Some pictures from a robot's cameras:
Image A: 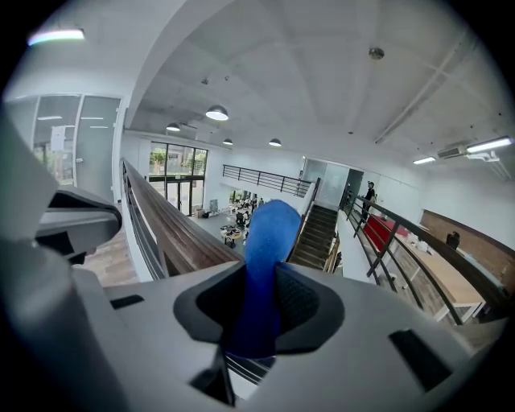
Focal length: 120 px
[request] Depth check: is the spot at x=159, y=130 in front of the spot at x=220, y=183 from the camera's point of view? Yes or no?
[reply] Yes
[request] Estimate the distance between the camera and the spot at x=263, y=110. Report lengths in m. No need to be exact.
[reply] ~4.2 meters
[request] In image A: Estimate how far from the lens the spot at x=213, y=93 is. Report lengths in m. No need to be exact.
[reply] ~3.1 meters
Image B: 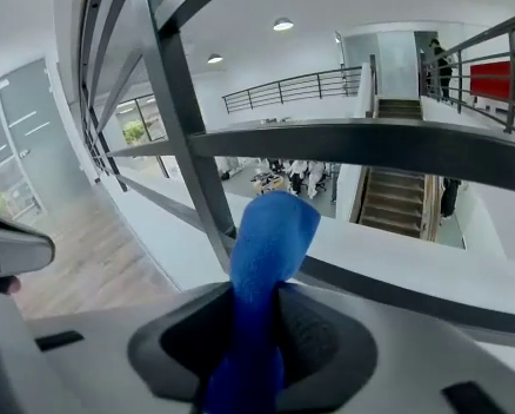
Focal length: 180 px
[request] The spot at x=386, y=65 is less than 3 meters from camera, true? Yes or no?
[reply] No
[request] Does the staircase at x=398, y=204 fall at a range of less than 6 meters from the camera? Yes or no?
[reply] Yes
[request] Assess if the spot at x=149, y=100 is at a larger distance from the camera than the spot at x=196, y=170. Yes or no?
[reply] Yes
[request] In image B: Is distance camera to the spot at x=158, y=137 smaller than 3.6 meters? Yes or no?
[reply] No
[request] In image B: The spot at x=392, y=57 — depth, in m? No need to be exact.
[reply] ~4.0 meters
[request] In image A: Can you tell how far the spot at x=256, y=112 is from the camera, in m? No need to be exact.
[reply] ~4.3 meters
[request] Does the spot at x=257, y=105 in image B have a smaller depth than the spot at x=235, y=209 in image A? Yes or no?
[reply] Yes
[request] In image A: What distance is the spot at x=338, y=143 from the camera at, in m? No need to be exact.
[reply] ~4.5 meters
